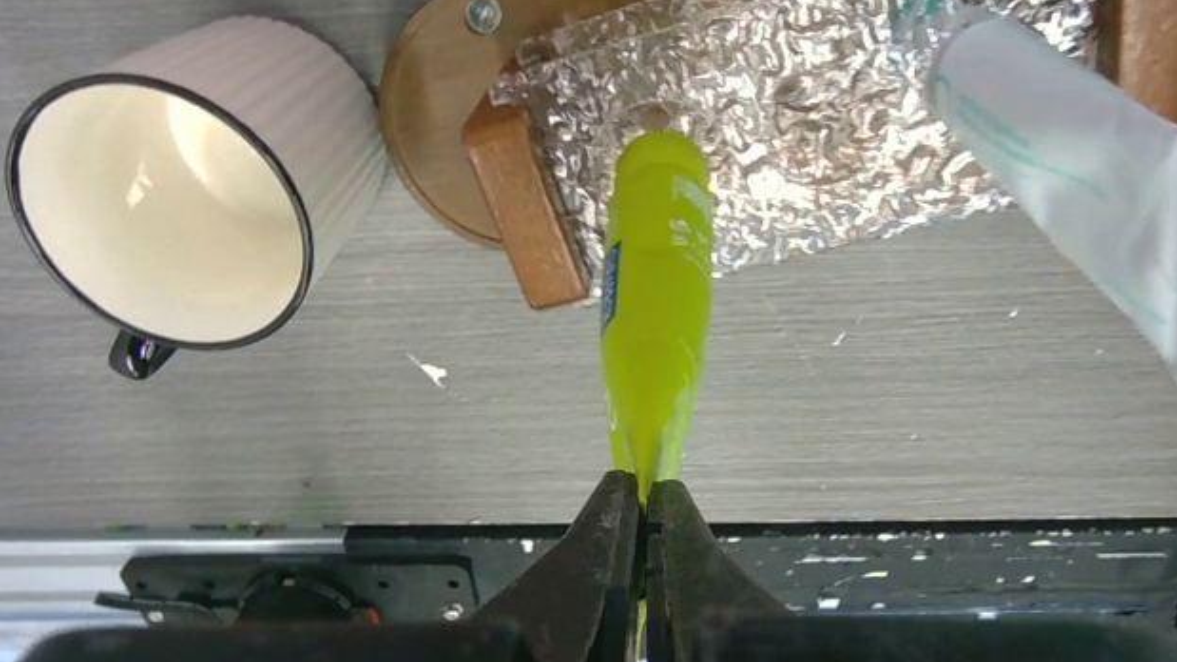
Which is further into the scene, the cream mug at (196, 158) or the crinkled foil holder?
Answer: cream mug
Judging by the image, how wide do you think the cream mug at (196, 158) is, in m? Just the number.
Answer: 0.117
